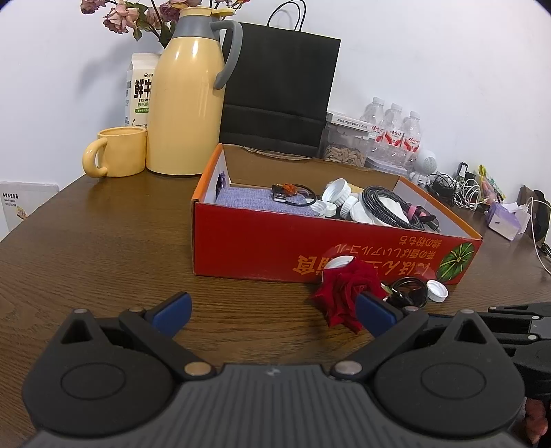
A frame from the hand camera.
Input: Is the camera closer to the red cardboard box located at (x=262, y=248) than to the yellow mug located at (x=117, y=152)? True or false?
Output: True
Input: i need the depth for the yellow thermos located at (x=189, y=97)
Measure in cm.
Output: 36.9 cm
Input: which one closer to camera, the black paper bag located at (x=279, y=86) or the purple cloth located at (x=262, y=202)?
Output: The purple cloth
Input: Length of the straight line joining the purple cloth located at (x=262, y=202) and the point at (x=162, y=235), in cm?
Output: 11.9 cm
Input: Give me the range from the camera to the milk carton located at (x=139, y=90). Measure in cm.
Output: 41.4 cm
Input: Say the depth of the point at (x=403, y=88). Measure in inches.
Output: 23.8 in
